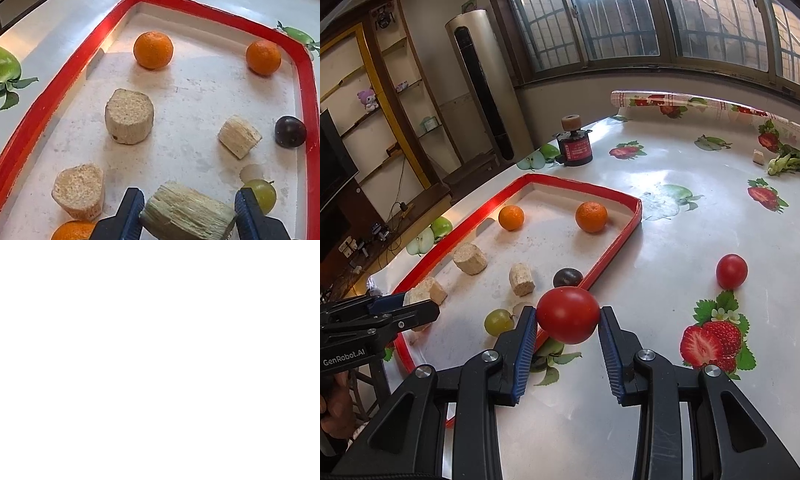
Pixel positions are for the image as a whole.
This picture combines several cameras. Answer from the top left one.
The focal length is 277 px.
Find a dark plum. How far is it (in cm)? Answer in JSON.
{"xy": [291, 133], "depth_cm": 21.5}
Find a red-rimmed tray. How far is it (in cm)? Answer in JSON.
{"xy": [314, 117], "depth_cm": 22.4}
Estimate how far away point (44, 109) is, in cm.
17.2
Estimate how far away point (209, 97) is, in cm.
24.0
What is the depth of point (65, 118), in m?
0.195
